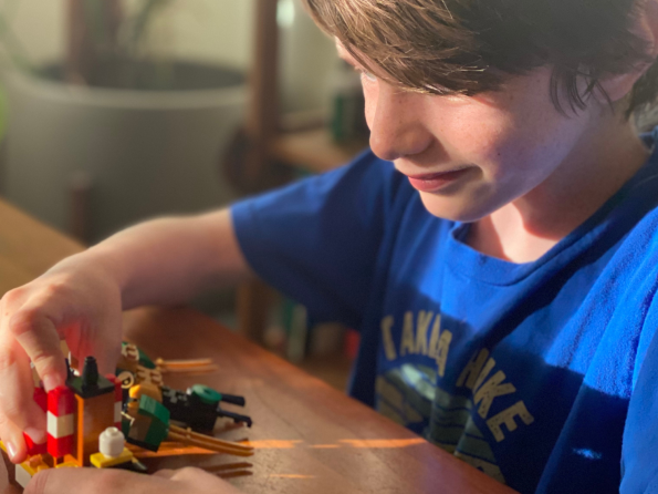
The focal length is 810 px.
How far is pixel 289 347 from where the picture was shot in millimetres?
1692

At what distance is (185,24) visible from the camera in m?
2.04

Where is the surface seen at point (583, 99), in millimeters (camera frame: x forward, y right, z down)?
(571, 178, -103)

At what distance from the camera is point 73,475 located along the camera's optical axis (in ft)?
1.58

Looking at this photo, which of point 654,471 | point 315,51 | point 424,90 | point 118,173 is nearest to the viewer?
point 654,471

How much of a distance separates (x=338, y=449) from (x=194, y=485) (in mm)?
112

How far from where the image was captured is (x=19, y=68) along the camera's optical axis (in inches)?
69.6

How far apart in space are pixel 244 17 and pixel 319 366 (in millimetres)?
982

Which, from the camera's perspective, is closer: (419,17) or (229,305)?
(419,17)

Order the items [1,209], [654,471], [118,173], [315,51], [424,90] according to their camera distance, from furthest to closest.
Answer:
[315,51]
[118,173]
[1,209]
[424,90]
[654,471]

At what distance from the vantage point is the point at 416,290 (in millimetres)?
777

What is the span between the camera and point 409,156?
574 mm

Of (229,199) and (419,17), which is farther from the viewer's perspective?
(229,199)

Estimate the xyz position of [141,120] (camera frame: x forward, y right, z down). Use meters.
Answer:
(1.59, -0.37, -0.25)

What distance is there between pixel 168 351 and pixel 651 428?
38 centimetres

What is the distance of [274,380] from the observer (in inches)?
25.6

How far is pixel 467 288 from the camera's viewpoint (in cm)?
70

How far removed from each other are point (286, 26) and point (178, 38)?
286mm

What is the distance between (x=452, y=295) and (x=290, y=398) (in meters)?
0.18

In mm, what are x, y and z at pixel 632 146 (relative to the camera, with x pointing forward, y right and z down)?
(654, 242, -80)

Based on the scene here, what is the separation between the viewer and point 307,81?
2.02 m

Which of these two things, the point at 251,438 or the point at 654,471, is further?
the point at 251,438

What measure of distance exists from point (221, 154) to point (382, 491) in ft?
3.69
